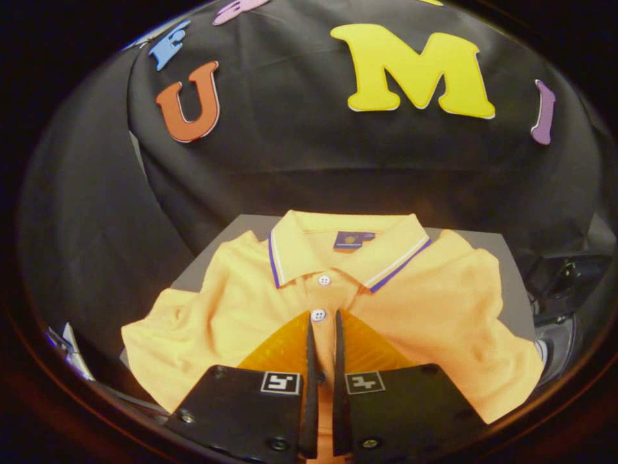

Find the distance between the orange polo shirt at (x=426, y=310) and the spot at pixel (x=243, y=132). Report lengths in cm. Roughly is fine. about 59 cm
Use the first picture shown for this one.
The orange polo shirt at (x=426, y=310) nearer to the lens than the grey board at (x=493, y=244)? yep
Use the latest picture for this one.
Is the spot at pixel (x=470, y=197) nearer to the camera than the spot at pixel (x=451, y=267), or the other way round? the spot at pixel (x=451, y=267)
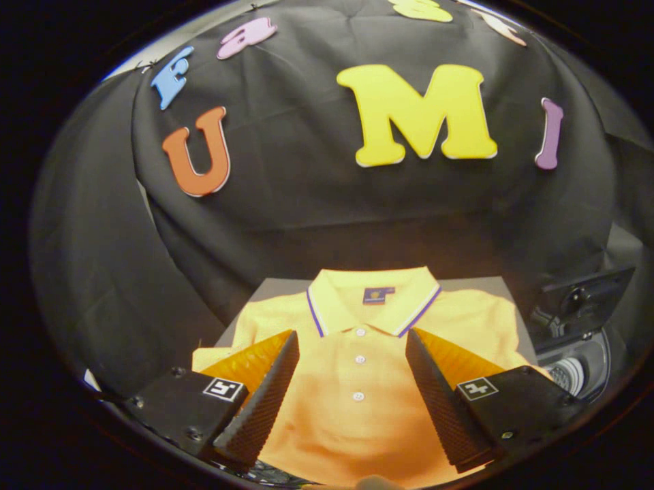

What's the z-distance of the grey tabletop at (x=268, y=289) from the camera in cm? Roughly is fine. about 34 cm
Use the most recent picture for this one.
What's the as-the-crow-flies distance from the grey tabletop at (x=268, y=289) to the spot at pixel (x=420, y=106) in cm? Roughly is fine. about 53 cm
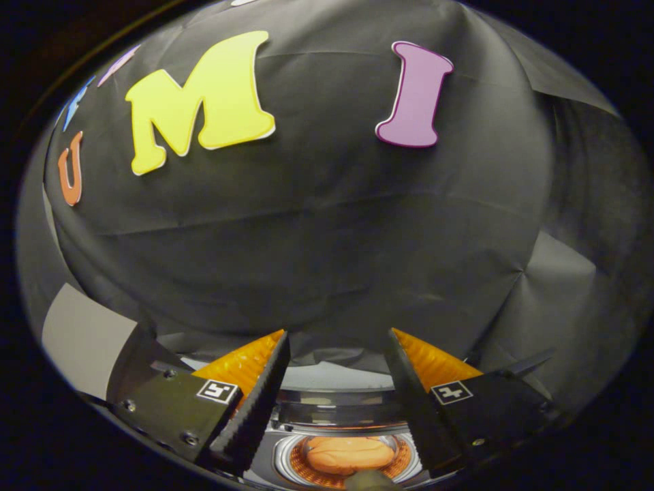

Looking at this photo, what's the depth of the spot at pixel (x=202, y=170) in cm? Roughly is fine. about 37 cm
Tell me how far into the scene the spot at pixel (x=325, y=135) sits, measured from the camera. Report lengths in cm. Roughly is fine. about 35 cm
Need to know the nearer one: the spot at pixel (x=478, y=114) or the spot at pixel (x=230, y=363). the spot at pixel (x=230, y=363)
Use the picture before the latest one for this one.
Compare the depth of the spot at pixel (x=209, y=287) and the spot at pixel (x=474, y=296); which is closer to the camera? the spot at pixel (x=474, y=296)
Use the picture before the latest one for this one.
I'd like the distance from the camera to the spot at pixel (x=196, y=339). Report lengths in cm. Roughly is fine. about 78 cm
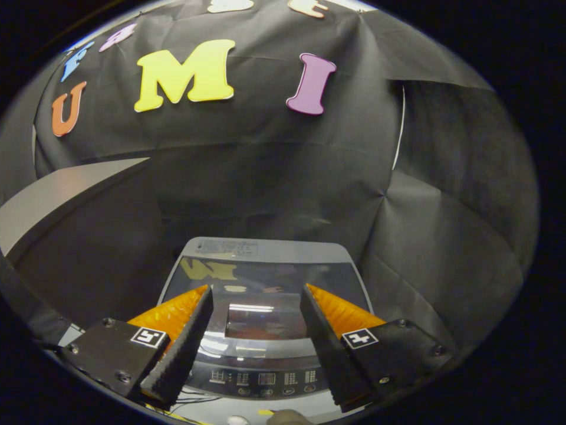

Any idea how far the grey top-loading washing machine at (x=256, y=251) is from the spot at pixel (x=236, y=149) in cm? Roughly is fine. about 44 cm
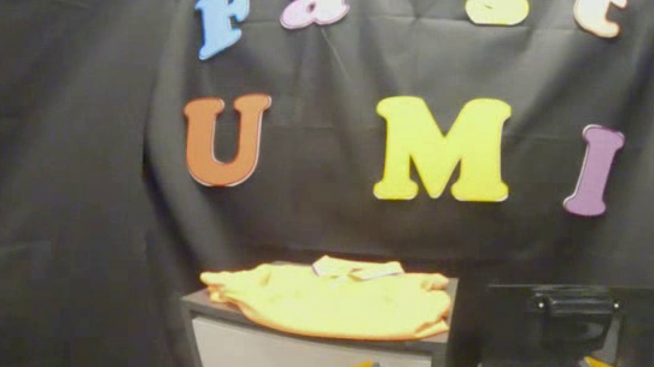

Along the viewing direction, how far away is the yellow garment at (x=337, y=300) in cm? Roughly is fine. about 55 cm
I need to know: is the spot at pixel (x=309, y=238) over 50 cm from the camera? yep
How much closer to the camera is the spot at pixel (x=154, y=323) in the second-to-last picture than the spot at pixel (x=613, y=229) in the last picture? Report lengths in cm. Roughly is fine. 82 cm
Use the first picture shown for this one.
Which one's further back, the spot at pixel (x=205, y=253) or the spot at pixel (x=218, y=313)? the spot at pixel (x=205, y=253)
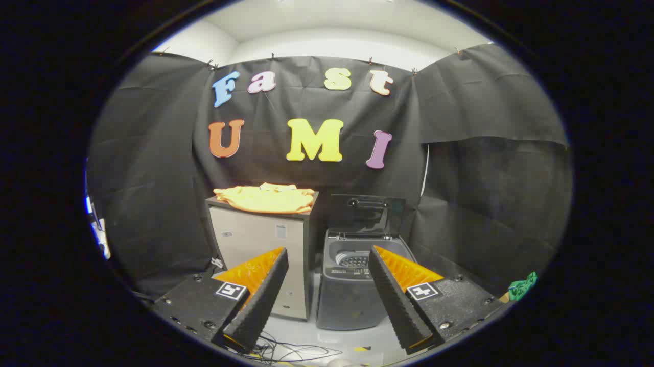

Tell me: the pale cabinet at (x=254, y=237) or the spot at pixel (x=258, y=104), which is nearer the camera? the pale cabinet at (x=254, y=237)
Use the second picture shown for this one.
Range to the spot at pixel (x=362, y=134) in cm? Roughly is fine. about 44 cm
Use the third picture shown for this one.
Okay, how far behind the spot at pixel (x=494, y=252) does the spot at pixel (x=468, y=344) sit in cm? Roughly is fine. about 14 cm
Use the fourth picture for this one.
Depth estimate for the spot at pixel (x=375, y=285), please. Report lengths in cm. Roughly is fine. about 69 cm
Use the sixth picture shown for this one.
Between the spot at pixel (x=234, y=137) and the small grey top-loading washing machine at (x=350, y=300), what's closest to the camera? the small grey top-loading washing machine at (x=350, y=300)
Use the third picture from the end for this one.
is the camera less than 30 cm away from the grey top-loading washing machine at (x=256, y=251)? nope
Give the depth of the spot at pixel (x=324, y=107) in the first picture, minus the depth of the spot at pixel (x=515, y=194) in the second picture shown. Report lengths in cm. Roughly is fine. -6 cm
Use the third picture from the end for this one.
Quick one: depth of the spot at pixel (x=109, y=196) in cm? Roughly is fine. about 18 cm
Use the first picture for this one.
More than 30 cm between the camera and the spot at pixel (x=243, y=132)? yep
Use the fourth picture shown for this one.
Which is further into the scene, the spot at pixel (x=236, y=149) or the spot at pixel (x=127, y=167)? the spot at pixel (x=236, y=149)
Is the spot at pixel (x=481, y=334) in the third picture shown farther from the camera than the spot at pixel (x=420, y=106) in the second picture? yep
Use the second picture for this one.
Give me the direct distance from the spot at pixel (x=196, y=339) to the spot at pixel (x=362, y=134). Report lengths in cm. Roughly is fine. about 110 cm
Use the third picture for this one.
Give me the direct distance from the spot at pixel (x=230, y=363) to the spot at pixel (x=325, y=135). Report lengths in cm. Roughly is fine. about 40 cm
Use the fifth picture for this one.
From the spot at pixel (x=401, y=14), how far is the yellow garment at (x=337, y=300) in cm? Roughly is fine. about 91 cm
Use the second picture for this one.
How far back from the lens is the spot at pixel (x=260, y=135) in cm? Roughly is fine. about 48 cm
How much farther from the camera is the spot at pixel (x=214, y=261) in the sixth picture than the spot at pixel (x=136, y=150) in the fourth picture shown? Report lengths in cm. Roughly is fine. 57 cm
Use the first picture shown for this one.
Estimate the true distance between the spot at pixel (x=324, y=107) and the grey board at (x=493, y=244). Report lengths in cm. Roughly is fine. about 45 cm
